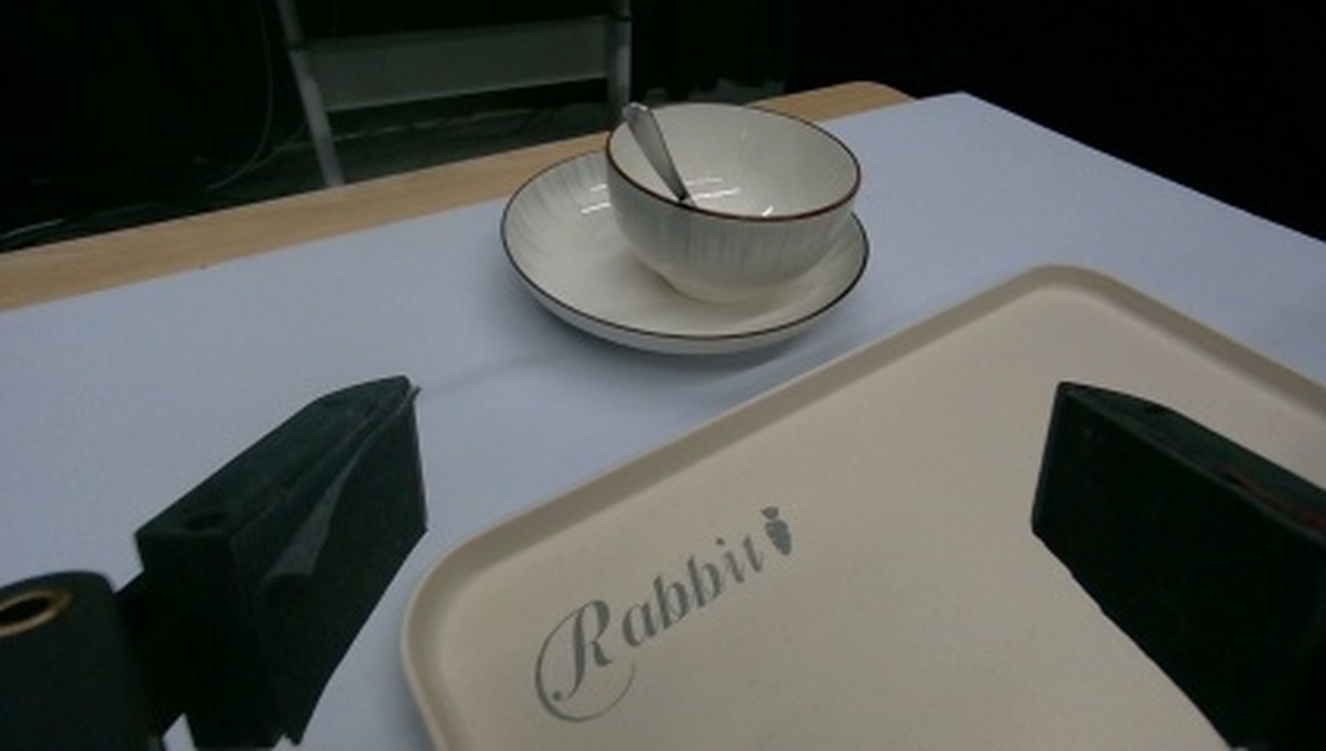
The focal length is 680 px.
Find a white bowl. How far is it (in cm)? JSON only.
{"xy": [770, 173], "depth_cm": 34.3}
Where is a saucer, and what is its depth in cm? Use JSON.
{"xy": [583, 273], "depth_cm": 34.4}
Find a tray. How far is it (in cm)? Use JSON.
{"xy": [786, 589], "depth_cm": 22.4}
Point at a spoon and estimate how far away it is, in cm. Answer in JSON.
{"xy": [636, 117], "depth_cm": 30.8}
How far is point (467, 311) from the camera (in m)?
0.328
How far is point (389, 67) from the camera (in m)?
1.530
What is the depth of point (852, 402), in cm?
29.1
